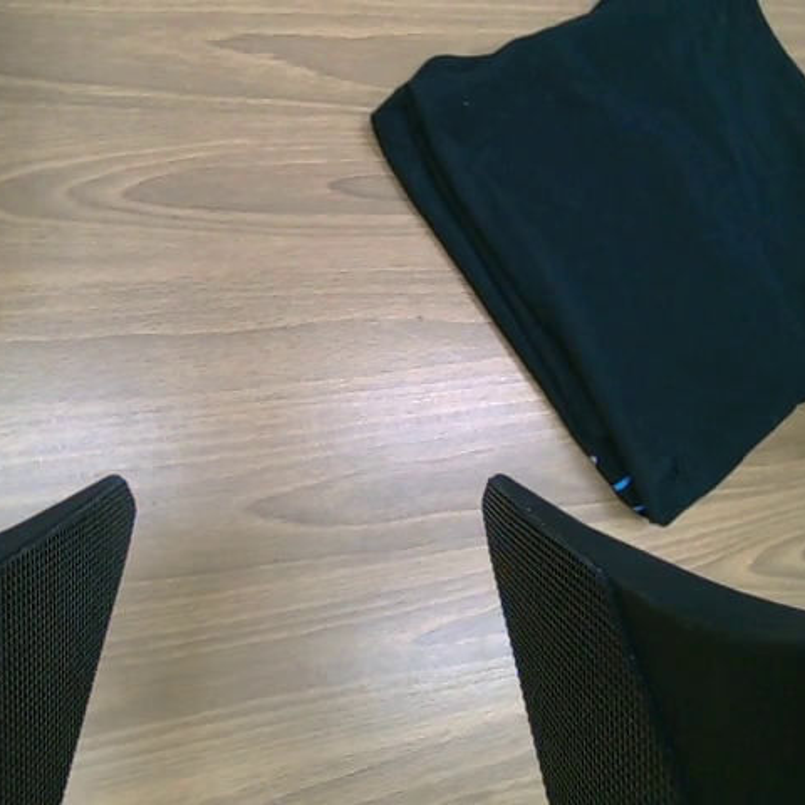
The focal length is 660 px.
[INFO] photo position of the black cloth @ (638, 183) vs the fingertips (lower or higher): Higher
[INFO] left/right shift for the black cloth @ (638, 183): Right by 7 inches
